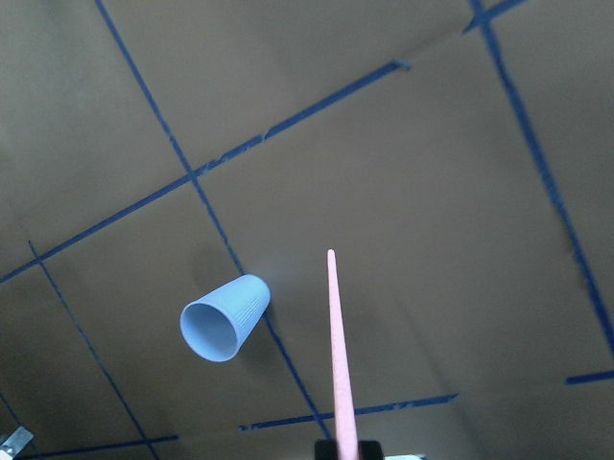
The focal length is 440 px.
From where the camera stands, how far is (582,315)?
461mm

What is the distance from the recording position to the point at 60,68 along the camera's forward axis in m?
0.629

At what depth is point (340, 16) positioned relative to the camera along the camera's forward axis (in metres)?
0.460

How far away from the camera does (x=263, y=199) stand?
1.861 feet

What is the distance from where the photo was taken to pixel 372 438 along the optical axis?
624mm

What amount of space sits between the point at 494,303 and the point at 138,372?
0.608 m

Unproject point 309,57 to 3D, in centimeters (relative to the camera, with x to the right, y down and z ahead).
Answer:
(0.1, -18.7, 48.6)

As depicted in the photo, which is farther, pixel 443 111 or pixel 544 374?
pixel 544 374

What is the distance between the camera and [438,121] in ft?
1.492

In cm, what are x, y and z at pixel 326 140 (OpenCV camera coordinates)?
(2.1, -10.1, 50.9)

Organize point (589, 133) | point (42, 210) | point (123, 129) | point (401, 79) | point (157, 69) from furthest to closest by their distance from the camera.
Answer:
point (42, 210) > point (123, 129) > point (157, 69) > point (401, 79) > point (589, 133)

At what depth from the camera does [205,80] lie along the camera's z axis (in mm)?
545

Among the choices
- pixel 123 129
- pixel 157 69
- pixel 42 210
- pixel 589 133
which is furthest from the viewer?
pixel 42 210

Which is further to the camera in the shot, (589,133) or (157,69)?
(157,69)

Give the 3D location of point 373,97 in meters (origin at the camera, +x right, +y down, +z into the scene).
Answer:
(0.070, -0.140, 0.473)

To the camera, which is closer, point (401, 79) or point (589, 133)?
point (589, 133)

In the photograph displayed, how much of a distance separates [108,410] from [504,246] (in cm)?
78.6

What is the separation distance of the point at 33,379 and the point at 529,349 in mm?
954

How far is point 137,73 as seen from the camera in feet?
1.905

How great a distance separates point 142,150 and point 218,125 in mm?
135

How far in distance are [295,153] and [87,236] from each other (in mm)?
404

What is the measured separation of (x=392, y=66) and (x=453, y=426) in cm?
44.6

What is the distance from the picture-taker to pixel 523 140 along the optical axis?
43.0 cm
